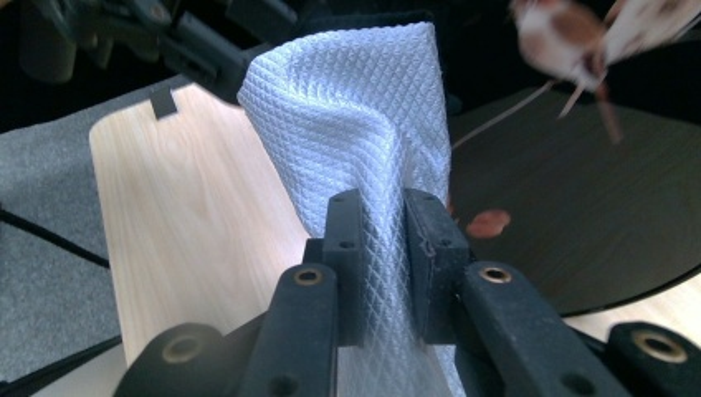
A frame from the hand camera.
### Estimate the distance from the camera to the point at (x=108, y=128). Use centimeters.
33.6 cm

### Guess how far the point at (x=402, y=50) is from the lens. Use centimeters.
9.5 cm

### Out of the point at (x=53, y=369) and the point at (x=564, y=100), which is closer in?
the point at (x=564, y=100)

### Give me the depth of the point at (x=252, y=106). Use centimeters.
10.4 cm

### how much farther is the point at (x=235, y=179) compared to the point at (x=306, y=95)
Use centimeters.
18.8 cm

